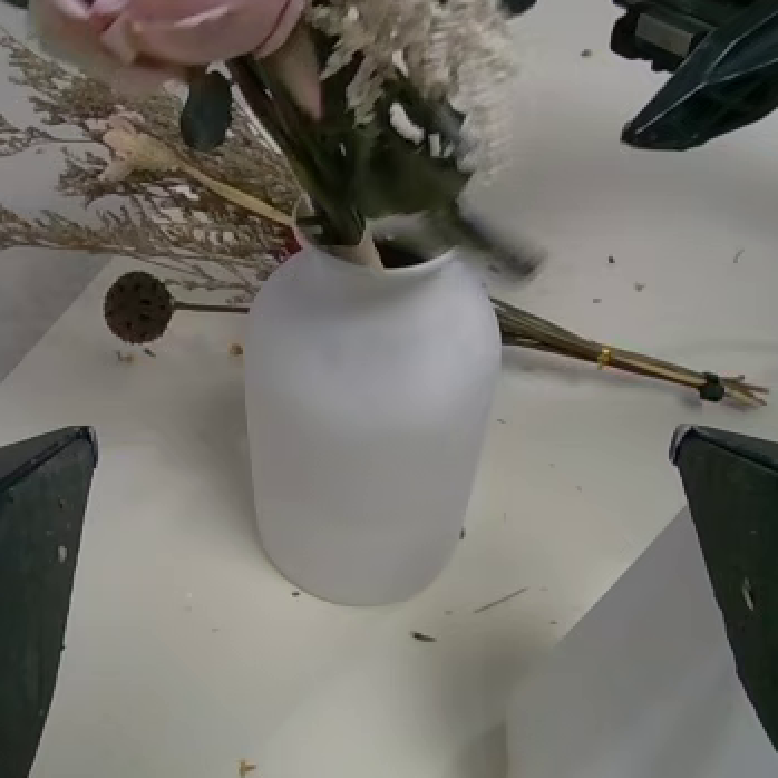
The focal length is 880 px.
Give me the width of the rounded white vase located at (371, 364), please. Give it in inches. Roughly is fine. About 3 inches.
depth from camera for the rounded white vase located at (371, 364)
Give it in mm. About 222 millimetres.
